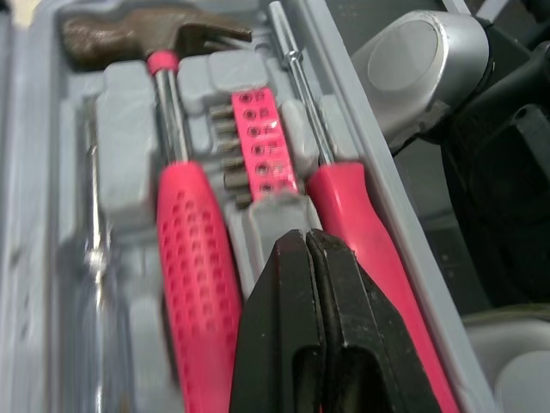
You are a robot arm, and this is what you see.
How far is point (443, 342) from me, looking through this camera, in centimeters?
9.5 cm.
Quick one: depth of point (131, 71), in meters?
0.128 m.
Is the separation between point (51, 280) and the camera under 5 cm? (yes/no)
No.
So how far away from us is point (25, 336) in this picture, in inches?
3.4 in.
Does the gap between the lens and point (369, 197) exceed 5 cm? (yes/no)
Yes.
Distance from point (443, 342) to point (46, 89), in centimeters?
15.4 cm.
